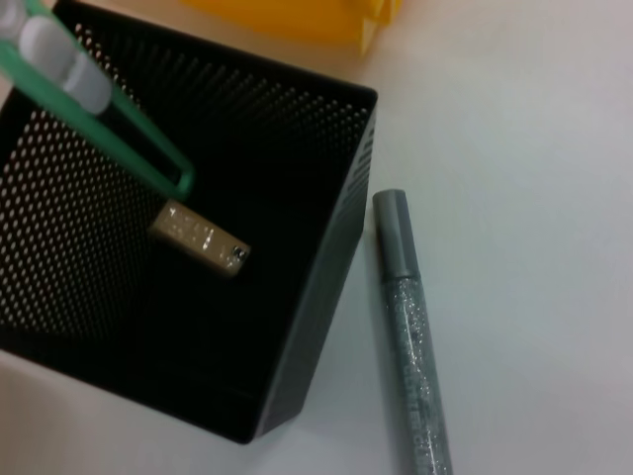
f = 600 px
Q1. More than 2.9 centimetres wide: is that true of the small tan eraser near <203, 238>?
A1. No.

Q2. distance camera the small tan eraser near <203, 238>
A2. Roughly 19.9 centimetres.

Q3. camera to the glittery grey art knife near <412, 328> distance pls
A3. Close to 20.6 centimetres.

